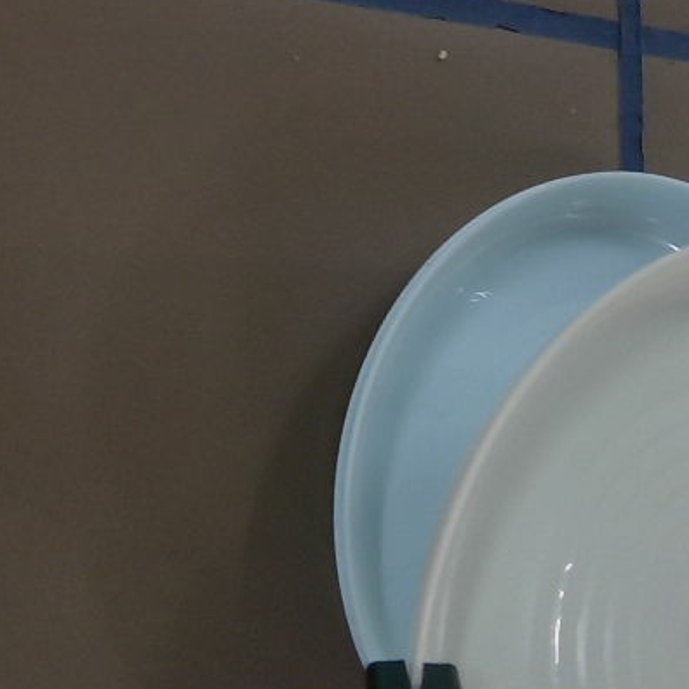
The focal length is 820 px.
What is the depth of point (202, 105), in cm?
21.5
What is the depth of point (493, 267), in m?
0.226
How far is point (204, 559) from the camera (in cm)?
20.7
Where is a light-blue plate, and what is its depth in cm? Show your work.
Location: (468, 374)
Edges: (337, 564), (650, 174)
Apparent size = sqrt((650 - 337)^2 + (564 - 174)^2) = 500 px
Physical size ≈ 13.7 cm
Distance from the camera = focal length * physical size / apparent size = 820 * 13.7 / 500 = 22.5 cm
